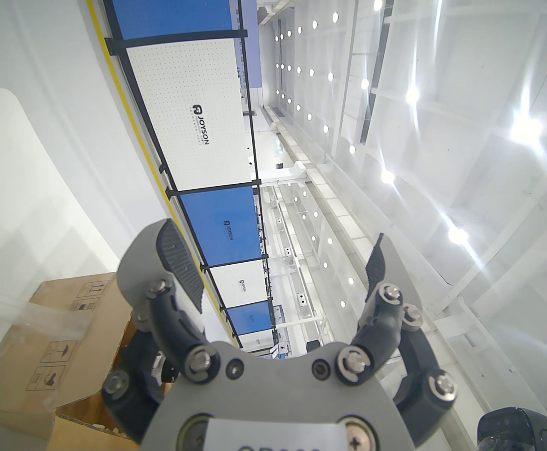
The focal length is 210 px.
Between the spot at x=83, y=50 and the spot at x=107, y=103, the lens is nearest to the spot at x=83, y=50.
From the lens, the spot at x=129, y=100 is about 1.92 meters away.
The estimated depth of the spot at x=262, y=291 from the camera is 4.40 meters.
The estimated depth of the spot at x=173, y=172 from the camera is 2.48 meters.
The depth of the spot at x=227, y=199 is 2.87 meters.
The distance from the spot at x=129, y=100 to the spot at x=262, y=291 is 3.82 meters.
